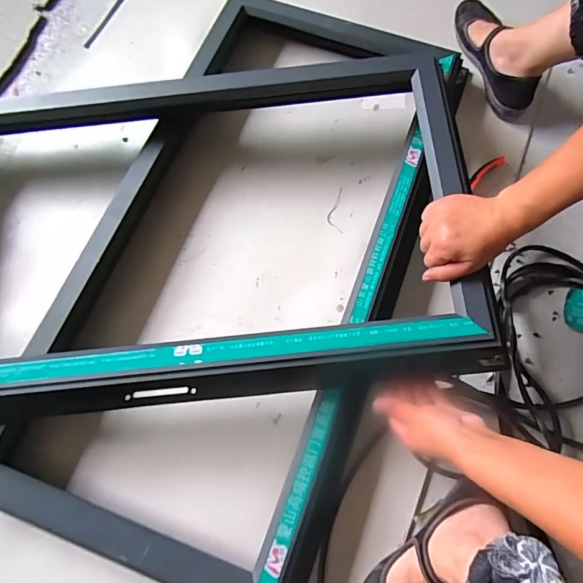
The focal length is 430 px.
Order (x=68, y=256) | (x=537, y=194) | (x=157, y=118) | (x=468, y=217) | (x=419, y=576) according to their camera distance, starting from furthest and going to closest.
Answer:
1. (x=68, y=256)
2. (x=157, y=118)
3. (x=419, y=576)
4. (x=468, y=217)
5. (x=537, y=194)

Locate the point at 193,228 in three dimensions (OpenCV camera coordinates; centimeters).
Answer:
(-16.0, -10.8, 72.1)

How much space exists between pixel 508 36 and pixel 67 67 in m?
0.799

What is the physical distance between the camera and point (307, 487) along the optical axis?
0.547 metres

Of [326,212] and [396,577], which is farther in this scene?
[326,212]

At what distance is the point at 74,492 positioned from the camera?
61.8cm

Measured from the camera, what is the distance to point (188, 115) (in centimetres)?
69.3

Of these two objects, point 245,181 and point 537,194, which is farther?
point 245,181

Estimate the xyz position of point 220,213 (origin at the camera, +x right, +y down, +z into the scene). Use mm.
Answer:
(-116, -134, 718)

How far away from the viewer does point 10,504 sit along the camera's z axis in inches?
22.64

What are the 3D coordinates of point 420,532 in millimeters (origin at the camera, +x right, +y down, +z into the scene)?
(160, 292, 541)

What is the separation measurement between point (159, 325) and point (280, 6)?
0.596 metres

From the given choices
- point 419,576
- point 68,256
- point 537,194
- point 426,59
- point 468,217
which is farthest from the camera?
point 68,256

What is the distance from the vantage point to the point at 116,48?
32.15 inches

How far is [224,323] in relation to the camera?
2.211 feet

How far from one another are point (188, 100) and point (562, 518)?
64.8 cm

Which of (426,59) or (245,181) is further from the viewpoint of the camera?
(245,181)

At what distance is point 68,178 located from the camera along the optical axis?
78.3 cm

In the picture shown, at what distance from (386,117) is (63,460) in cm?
73.1

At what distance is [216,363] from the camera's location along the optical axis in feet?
1.670

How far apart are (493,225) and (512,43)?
379 millimetres

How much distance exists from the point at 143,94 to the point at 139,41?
0.299 meters

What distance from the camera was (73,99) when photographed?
634 mm
